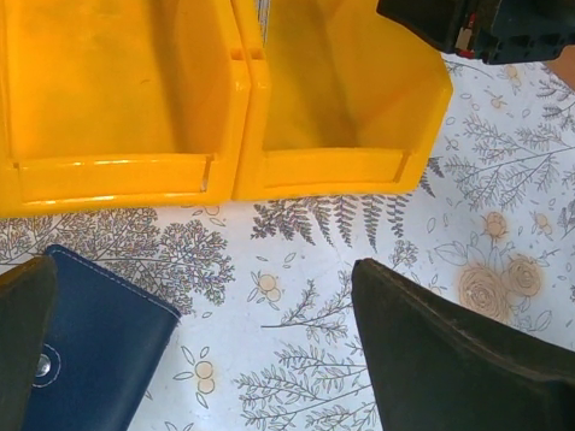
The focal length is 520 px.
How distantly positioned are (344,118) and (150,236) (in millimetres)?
159

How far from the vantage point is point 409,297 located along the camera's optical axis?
4.59 inches

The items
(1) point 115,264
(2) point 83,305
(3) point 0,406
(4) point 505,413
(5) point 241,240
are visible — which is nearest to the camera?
(4) point 505,413

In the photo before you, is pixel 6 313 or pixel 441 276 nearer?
pixel 6 313

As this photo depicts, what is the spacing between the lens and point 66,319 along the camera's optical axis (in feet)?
0.749

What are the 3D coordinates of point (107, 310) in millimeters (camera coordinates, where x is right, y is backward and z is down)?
(-85, -237, 45)

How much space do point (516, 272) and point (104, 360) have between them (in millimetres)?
284

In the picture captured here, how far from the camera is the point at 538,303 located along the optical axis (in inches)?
14.97

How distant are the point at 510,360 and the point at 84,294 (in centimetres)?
19.9

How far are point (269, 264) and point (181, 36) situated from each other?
5.61 inches

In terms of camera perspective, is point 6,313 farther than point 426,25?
No

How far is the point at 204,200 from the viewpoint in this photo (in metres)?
0.263

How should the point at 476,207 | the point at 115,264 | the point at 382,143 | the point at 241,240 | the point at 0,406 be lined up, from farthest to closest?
the point at 476,207, the point at 382,143, the point at 241,240, the point at 115,264, the point at 0,406

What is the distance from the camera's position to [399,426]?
0.394 feet

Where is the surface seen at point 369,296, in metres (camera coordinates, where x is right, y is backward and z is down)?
(0.021, -0.141, 0.021)

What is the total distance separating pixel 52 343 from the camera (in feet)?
0.729

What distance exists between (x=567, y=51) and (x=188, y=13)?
334mm

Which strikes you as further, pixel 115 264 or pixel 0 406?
pixel 115 264

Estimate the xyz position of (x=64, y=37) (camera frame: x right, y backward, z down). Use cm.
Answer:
(-13.3, -29.0, -10.6)

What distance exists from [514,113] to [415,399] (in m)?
0.380

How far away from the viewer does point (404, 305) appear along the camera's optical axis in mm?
117

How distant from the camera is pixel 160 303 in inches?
9.82

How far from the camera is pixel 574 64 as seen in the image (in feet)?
1.516
